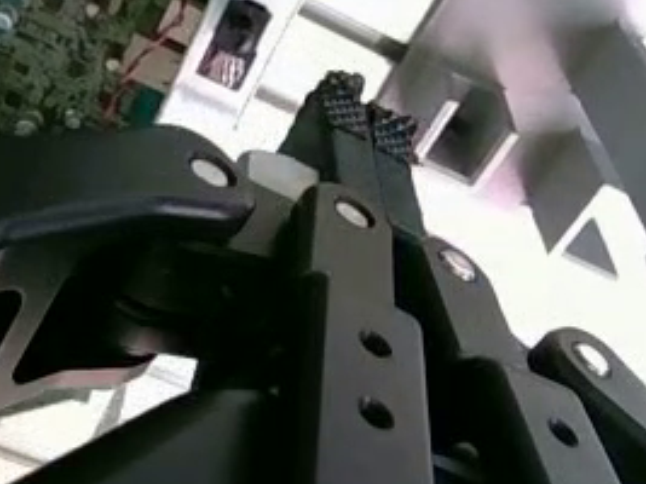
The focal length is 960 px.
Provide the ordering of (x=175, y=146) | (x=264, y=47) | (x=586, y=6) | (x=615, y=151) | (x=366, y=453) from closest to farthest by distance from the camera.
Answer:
(x=366, y=453) → (x=175, y=146) → (x=264, y=47) → (x=615, y=151) → (x=586, y=6)

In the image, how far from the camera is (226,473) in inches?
3.08

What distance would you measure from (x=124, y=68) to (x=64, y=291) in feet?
0.773

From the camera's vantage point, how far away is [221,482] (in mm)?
77

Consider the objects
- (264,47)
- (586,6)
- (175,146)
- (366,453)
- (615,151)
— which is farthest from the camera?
(586,6)

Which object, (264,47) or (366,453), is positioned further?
(264,47)

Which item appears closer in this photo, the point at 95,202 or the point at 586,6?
the point at 95,202

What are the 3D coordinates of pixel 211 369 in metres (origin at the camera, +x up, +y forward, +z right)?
(-0.015, 0.111, -0.013)

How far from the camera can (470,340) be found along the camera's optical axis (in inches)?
4.38

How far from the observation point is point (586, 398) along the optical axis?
4.44 inches

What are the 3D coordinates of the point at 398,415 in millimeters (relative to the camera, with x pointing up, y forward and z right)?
(-15, 86, 7)

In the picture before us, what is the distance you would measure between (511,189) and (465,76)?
0.060 m

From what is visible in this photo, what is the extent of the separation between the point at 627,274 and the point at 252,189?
34.4cm

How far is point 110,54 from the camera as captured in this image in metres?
0.356

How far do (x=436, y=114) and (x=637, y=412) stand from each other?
24.6 cm

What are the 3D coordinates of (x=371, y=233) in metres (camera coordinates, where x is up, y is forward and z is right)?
(0.001, 0.118, 0.006)

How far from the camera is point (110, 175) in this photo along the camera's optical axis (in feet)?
0.337

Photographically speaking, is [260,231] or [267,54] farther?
[267,54]

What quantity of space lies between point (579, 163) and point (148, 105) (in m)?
0.170

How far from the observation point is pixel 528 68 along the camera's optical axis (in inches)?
14.93

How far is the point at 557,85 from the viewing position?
0.383m

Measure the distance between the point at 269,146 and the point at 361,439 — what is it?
329mm

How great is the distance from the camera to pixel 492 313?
0.121 m
